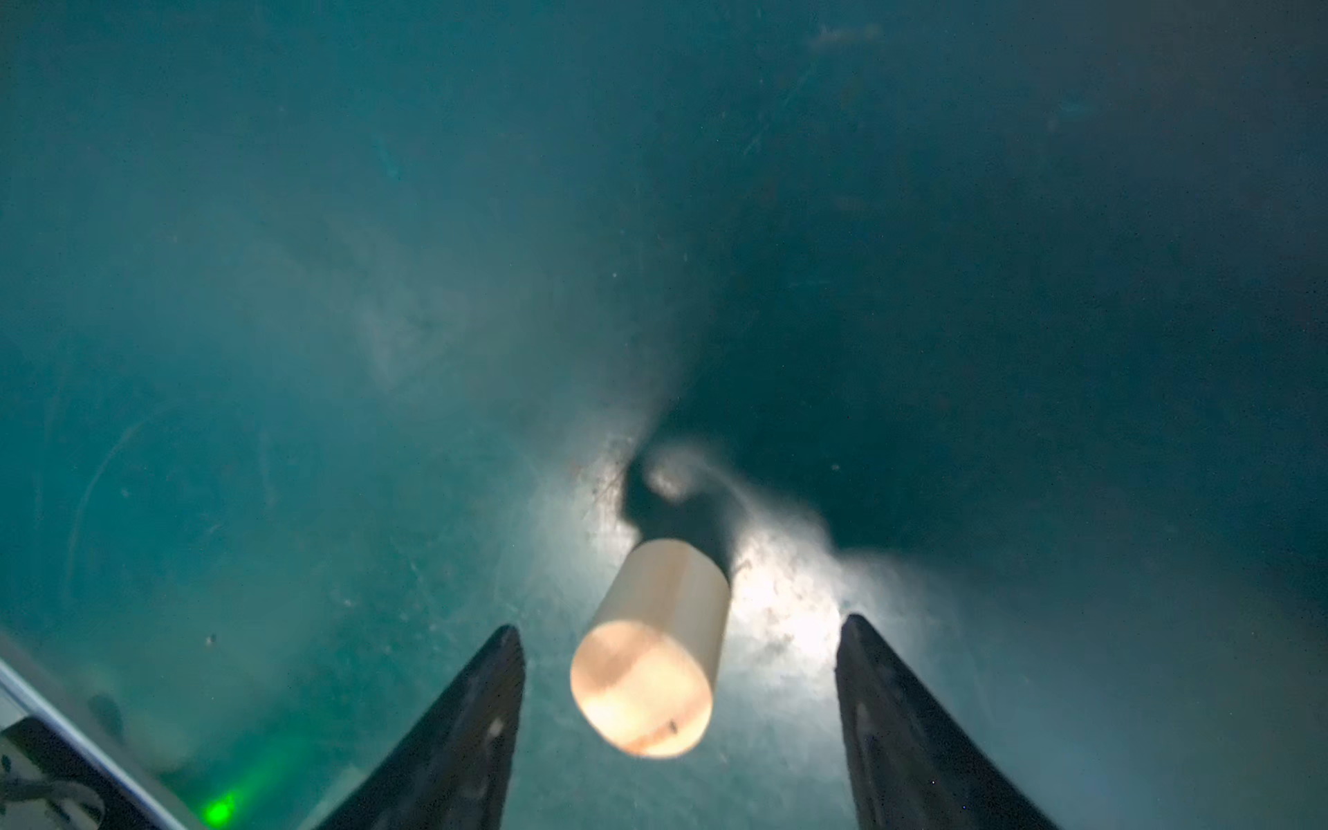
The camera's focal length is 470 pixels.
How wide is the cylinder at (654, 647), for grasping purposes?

27 mm

